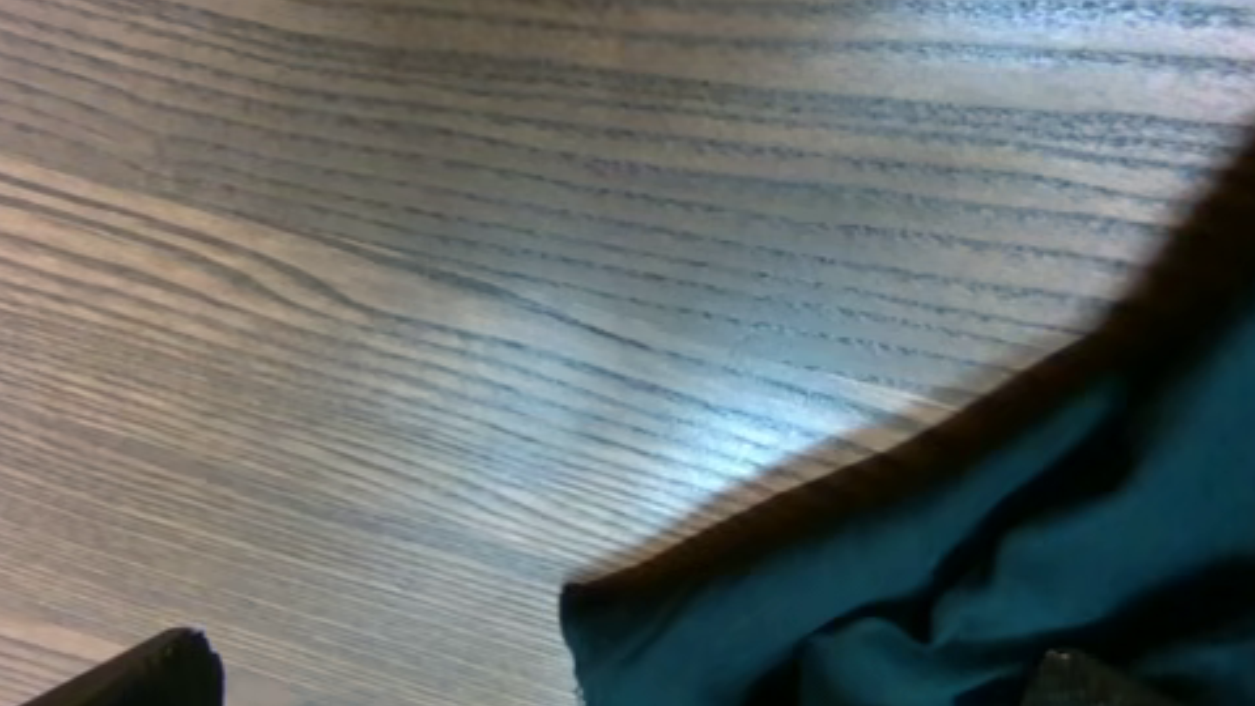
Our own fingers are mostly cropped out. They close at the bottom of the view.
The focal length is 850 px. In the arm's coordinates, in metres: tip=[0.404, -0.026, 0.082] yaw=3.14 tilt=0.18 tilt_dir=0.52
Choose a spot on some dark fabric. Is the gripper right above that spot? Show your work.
Dark fabric: pixel (1180, 511)
Where the gripper would land: (697, 321)
Offset right in the picture ≈ 0.096 m
Offset up in the picture ≈ -0.028 m
Picture right, in the arm's axes = (cos(yaw), sin(yaw)) = (cos(3.14), sin(3.14)) = (-1.000, 0.002)
Picture up, in the arm's axes = (-sin(yaw), cos(yaw)) = (-0.002, -1.000)
Move = offset right × picture right + offset up × picture up = 0.096 × (-1.000, 0.002) + (-0.028) × (-0.002, -1.000) = (-0.096, 0.028) m
New position = tip + move = (0.404, -0.026) + (-0.096, 0.028) = (0.308, 0.002) m
Distance to move = √((-0.096)² + 0.028²) = 0.100 m
Lined up (within 0.02 m)? 0.100 ≥ 0.02, so no
